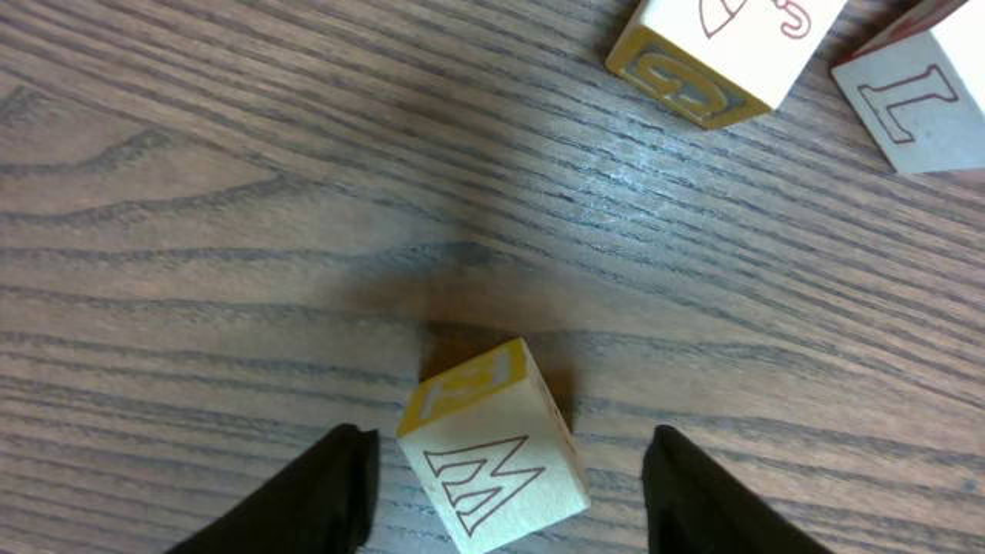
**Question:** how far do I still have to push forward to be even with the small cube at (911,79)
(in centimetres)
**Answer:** Roughly 3.5 centimetres.

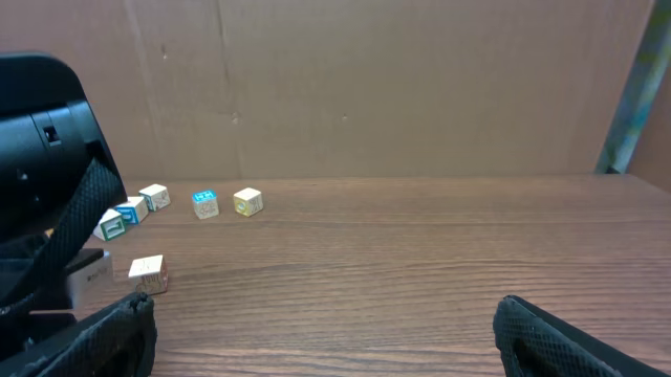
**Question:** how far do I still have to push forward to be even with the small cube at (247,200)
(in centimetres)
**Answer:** Roughly 37.5 centimetres.

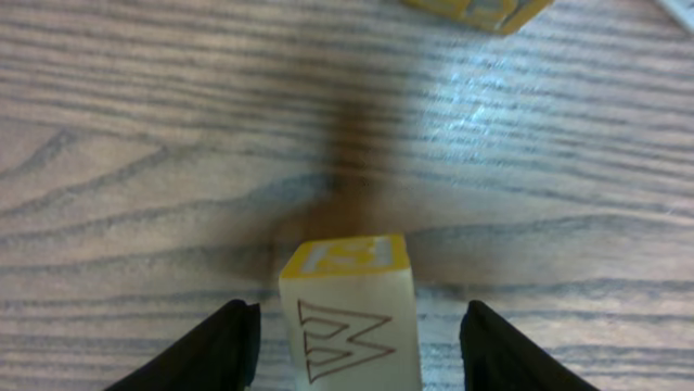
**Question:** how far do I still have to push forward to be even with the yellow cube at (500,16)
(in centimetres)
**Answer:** Roughly 2.3 centimetres.

